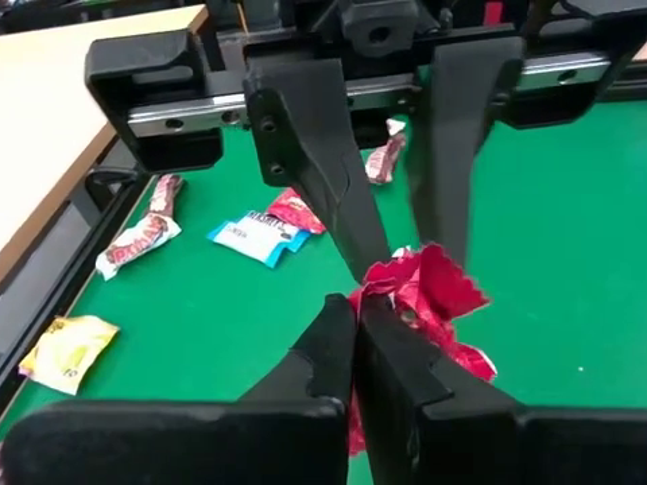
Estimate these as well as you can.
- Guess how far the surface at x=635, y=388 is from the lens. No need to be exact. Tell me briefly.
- Measured from the camera, the surface at x=635, y=388 is 320 mm away.
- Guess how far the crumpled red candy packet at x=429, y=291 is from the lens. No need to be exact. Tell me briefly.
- Measured from the camera, the crumpled red candy packet at x=429, y=291 is 115 mm away.
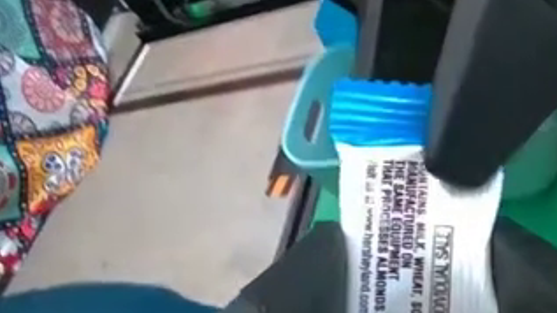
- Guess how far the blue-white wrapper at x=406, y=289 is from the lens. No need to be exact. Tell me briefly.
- Measured from the camera, the blue-white wrapper at x=406, y=289 is 96 mm away.
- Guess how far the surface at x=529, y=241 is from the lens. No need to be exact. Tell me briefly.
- Measured from the camera, the surface at x=529, y=241 is 87 mm away.
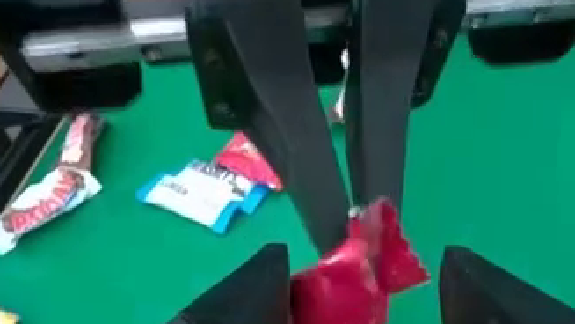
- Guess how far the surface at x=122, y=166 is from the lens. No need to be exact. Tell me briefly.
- Measured from the camera, the surface at x=122, y=166 is 545 mm away.
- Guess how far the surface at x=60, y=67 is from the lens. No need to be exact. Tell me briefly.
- Measured from the camera, the surface at x=60, y=67 is 171 mm away.
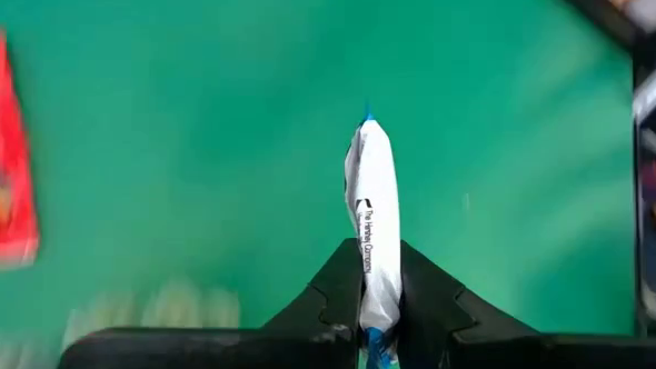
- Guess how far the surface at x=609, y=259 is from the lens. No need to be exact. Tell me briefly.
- Measured from the camera, the surface at x=609, y=259 is 387 mm away.
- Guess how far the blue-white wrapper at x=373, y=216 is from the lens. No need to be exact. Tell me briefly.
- Measured from the camera, the blue-white wrapper at x=373, y=216 is 93 mm away.
